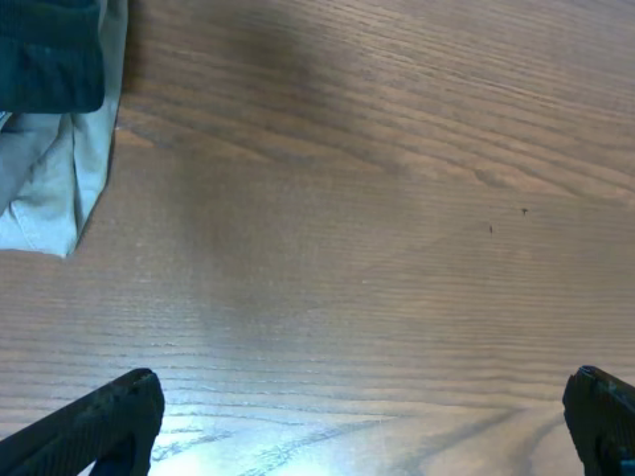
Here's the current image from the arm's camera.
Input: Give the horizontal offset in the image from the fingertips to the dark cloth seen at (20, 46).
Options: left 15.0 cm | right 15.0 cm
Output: left 15.0 cm
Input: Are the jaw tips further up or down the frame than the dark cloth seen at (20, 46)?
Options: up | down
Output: down
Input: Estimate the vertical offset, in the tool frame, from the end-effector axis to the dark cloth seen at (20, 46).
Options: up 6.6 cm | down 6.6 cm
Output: up 6.6 cm
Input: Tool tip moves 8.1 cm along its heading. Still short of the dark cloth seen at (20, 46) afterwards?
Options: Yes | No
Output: Yes
